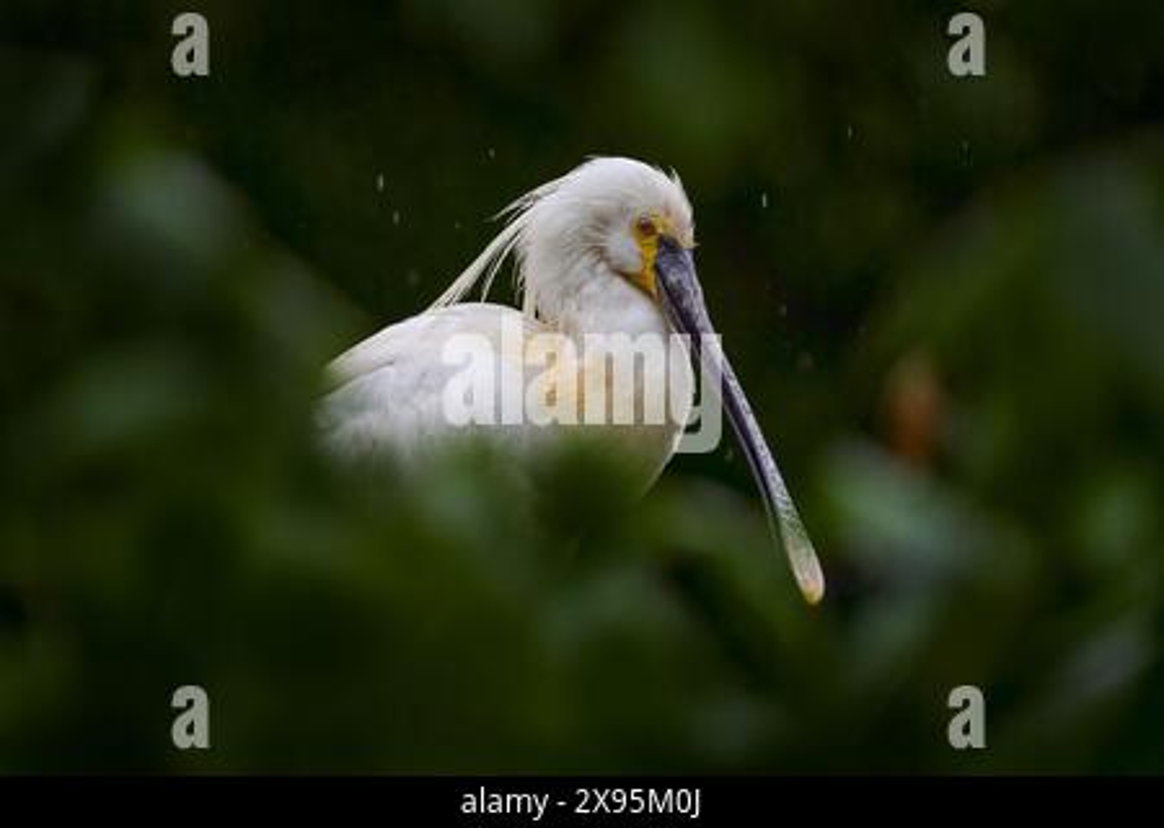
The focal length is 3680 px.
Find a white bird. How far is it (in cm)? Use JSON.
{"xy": [567, 304], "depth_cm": 188.6}
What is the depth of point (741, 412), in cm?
186.7
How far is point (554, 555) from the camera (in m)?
1.02
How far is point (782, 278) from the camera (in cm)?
231.9
